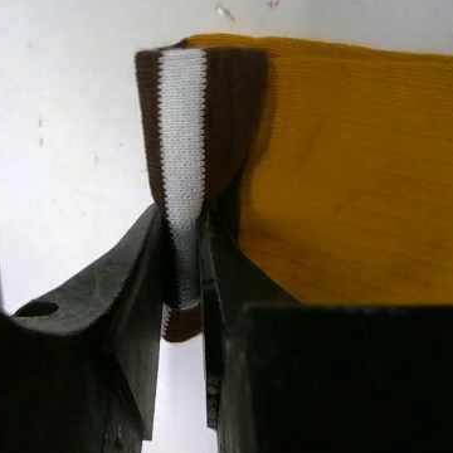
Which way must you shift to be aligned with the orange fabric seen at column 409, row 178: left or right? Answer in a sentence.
For alignment with the orange fabric, the direction of travel is right.
